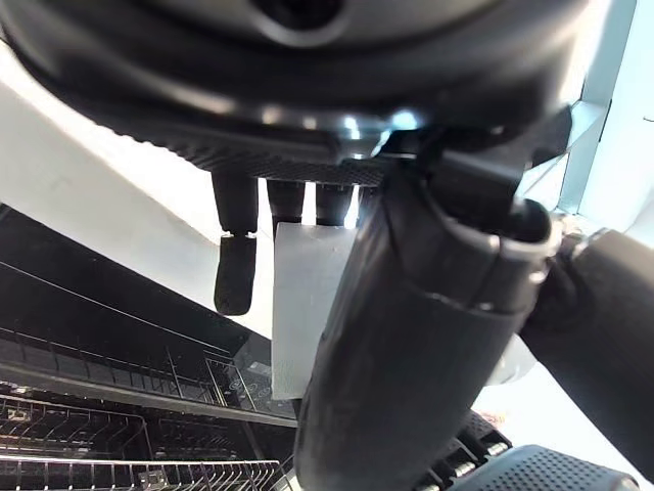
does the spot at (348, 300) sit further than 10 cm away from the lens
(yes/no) No.
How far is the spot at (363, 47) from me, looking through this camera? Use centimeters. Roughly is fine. Around 4 cm.
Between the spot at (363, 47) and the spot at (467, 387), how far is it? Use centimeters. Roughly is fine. Around 6 cm.
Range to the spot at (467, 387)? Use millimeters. Around 61 mm.
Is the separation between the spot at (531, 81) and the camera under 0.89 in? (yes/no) No.
